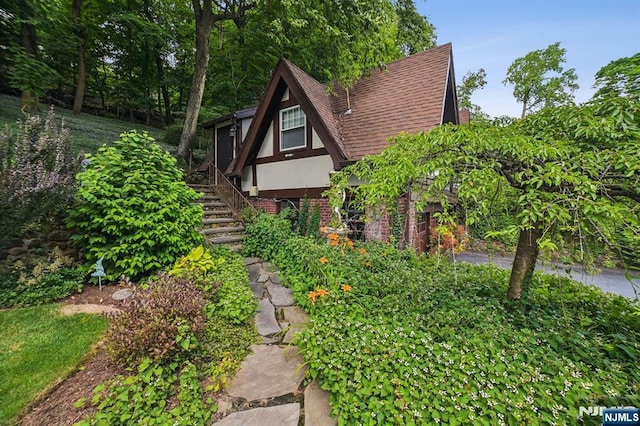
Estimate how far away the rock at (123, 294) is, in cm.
367.9
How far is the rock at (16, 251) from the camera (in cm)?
361.8
